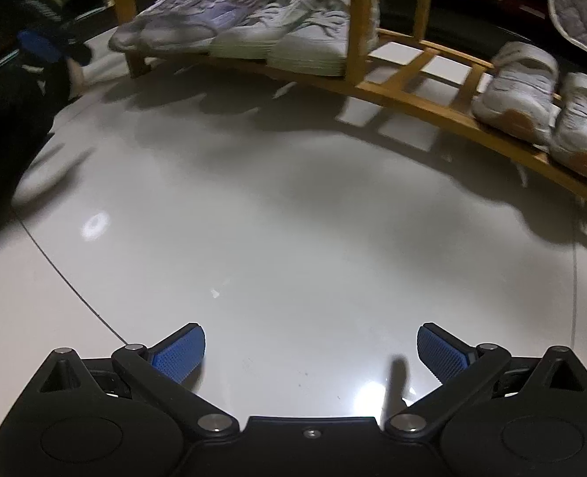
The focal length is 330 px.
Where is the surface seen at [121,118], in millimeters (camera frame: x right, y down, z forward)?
(-212, -147, 347)

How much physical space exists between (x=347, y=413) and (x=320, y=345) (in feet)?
0.131

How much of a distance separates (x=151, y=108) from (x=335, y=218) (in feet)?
0.912

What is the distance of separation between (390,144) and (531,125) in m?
0.132

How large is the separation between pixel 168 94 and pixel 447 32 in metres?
0.520

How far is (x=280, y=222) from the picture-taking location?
23.0cm

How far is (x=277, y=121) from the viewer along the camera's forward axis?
1.035ft

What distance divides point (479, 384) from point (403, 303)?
126 mm

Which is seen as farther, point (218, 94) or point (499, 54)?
point (218, 94)

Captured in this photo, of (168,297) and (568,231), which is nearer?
(168,297)

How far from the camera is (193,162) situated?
0.278 m

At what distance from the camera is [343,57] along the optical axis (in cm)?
25.4

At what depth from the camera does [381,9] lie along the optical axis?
549mm

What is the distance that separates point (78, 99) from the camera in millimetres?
414

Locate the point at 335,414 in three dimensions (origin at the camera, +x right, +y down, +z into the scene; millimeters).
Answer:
(20, 88, 148)

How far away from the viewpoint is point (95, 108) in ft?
1.244

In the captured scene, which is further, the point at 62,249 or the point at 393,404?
the point at 62,249

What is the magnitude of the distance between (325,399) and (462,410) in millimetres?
108

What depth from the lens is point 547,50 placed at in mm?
388

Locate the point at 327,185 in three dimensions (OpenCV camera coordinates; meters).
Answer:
(0.026, -0.041, 0.254)

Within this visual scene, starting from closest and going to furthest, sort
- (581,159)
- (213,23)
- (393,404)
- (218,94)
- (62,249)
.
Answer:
1. (393,404)
2. (581,159)
3. (62,249)
4. (213,23)
5. (218,94)

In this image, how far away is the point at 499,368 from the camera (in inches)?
2.71

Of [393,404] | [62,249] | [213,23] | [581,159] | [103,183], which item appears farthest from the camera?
[213,23]
